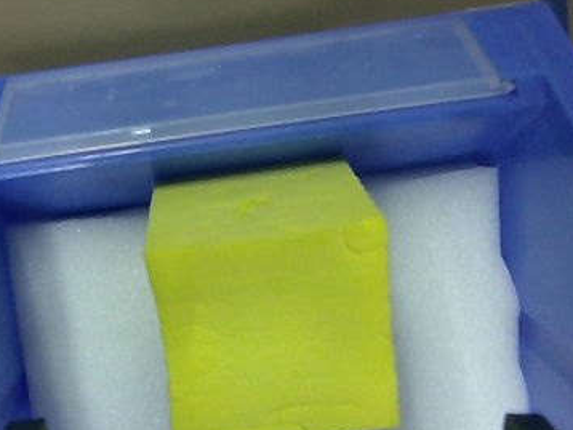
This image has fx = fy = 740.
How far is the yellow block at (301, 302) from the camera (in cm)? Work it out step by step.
Real span ~ 5.9 cm
Endpoints: (160, 321), (387, 291)
Apparent span = sqrt((387 - 160)**2 + (321 - 291)**2) = 229 px
Distance from the camera = focal length * real span / apparent span = 740 * 5.9 / 229 = 19.1 cm
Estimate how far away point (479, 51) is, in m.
0.221
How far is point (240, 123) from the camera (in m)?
0.215
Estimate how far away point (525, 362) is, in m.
0.249
